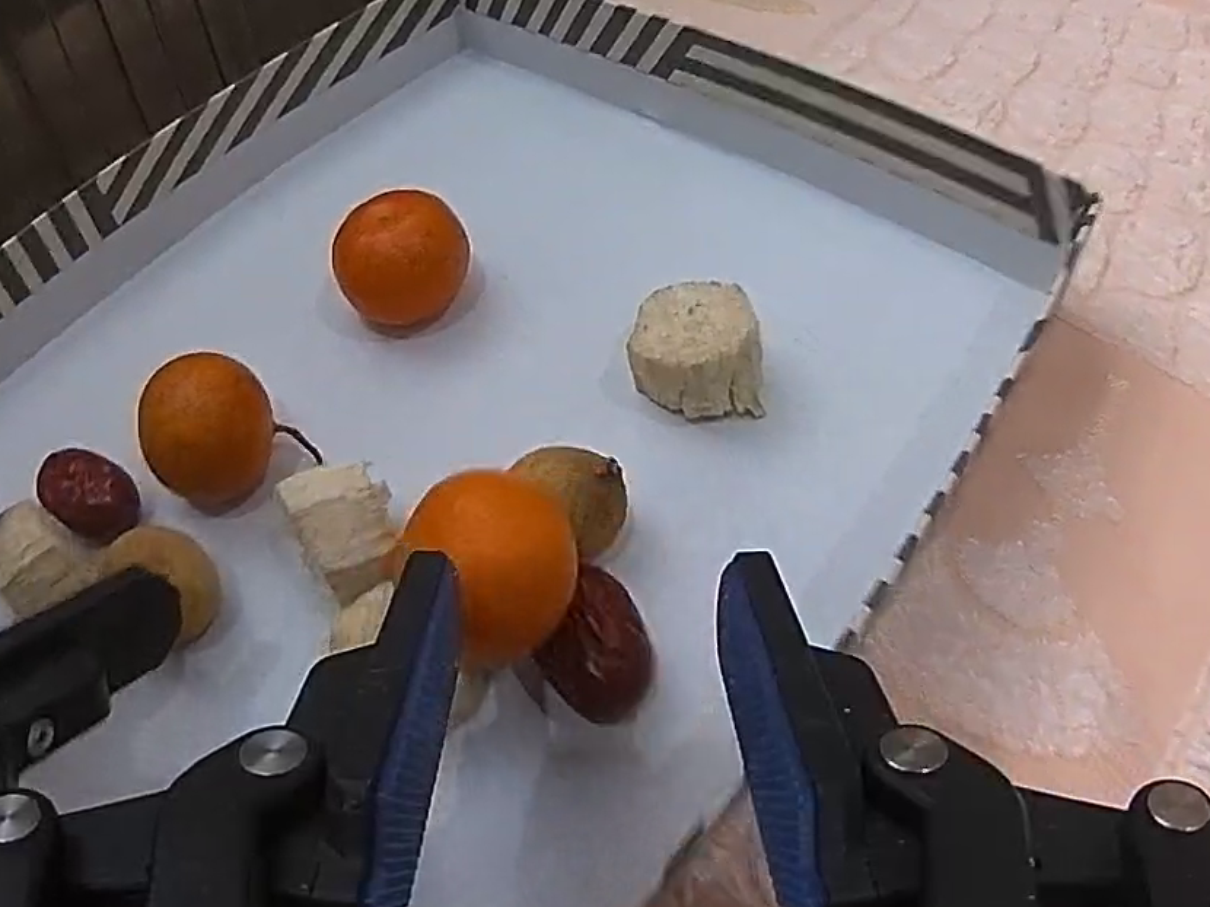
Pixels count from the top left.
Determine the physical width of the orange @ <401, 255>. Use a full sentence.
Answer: A gripper closing on the orange @ <401, 255> needs an opening of about 32 millimetres.
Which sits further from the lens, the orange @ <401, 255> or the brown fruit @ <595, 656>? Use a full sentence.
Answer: In this photo, of the brown fruit @ <595, 656> and the orange @ <401, 255>, the more distant one is the orange.
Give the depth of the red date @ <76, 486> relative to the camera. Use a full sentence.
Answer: The depth of the red date @ <76, 486> is 177 millimetres.
